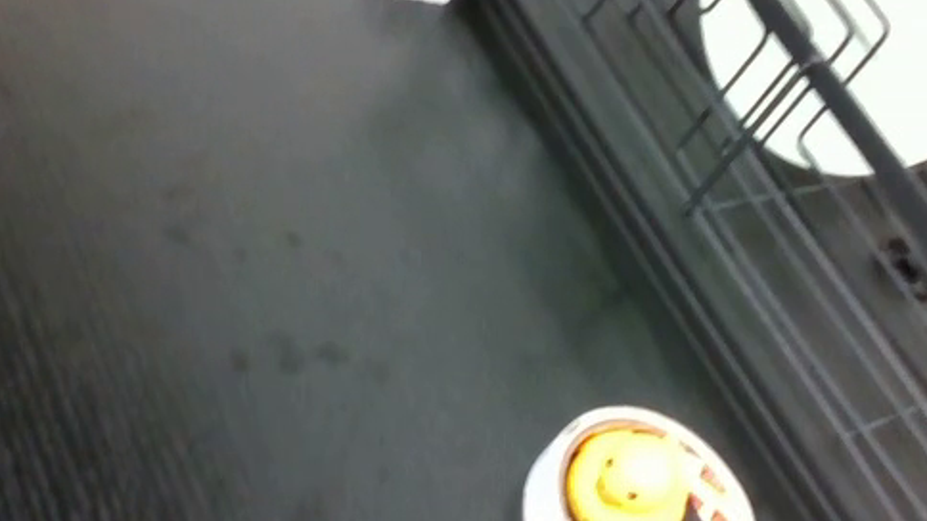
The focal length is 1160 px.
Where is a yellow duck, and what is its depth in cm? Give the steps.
Pixel: (629, 491)
Edges: (565, 489), (688, 489)
Size in pixels = 688 − 565 = 123 px
Real size ≈ 4.8 cm
Distance from the camera = focal length × real size ÷ size in pixels = 1160 × 4.8 ÷ 123 = 45.3 cm
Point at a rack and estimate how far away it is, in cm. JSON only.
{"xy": [906, 368], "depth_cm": 58.0}
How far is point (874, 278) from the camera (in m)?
0.607
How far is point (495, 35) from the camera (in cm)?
59.5
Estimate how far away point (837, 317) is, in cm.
57.1
